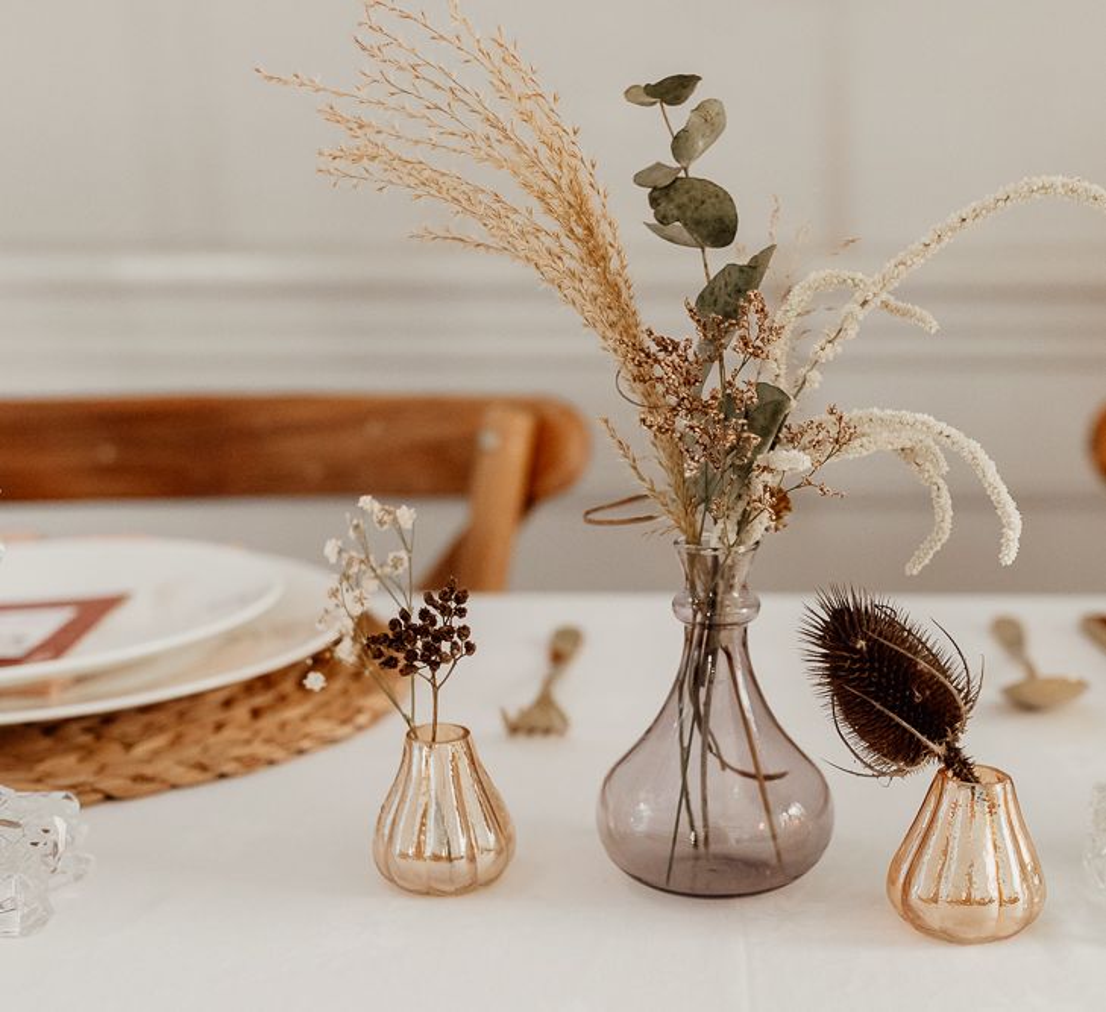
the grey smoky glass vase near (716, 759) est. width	7.8 cm
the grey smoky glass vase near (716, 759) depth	78.5 cm
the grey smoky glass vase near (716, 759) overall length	13.8 cm
